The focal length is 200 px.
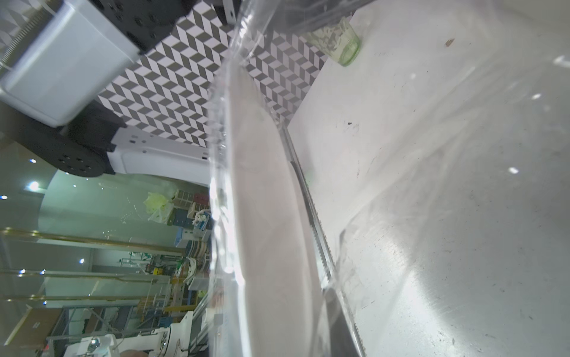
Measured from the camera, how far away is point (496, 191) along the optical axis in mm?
189

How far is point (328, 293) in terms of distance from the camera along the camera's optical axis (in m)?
0.299

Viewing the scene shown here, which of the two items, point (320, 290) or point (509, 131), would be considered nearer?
point (320, 290)

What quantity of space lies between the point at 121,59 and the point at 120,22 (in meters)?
0.036

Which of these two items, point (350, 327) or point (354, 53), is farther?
point (354, 53)

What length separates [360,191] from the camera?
31.1 cm

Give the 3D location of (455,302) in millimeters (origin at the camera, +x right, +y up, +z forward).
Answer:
(157, -107, 187)

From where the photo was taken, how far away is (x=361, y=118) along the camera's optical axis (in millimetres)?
356

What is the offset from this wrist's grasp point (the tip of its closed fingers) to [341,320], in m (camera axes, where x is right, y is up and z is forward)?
(0.071, -0.127, 0.176)

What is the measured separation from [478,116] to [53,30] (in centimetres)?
43.6

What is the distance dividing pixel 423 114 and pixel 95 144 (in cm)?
46.2

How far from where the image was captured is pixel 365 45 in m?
0.407

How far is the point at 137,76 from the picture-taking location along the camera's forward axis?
0.483m

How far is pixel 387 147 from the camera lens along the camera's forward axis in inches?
11.66

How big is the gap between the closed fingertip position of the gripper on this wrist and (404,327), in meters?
0.194

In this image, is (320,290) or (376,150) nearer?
(320,290)

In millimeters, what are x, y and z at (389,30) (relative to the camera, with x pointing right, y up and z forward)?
(184, 256, 365)

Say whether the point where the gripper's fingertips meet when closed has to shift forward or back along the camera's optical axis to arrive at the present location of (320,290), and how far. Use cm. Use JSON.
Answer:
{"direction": "back", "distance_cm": 2.3}

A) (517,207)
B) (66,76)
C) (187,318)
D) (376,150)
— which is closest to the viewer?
(517,207)

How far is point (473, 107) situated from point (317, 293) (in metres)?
0.275

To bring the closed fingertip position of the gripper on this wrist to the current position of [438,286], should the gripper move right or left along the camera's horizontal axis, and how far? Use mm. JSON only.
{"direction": "right", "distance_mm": 150}

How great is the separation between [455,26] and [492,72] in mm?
94

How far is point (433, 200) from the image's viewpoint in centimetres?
22.9

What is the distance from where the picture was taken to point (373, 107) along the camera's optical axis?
34.2 cm

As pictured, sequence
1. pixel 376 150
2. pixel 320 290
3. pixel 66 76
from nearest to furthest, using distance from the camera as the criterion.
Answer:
1. pixel 320 290
2. pixel 66 76
3. pixel 376 150

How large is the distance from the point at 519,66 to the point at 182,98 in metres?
0.622

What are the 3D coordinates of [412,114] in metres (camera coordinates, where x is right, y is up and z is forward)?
(0.174, 0.087, 0.281)
